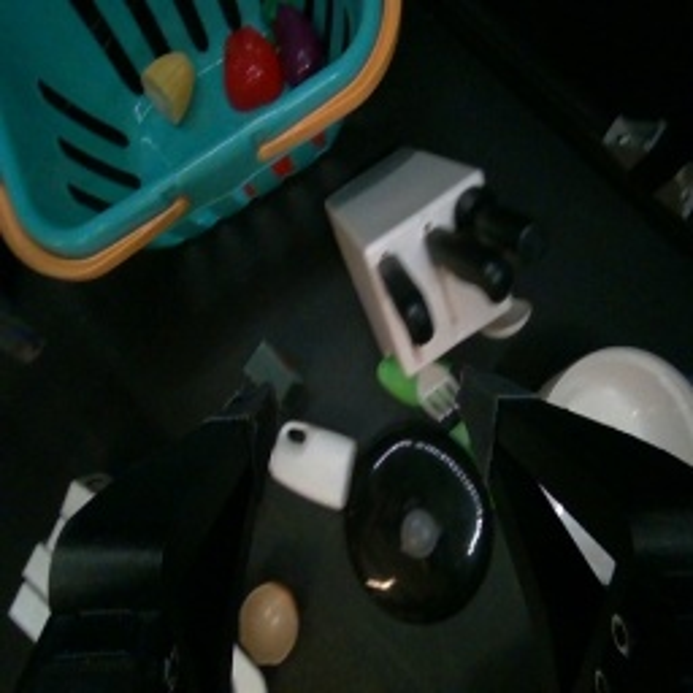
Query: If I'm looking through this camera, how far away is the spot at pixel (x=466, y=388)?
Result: 0.138 metres
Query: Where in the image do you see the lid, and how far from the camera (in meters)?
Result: (x=426, y=531), 0.297 metres
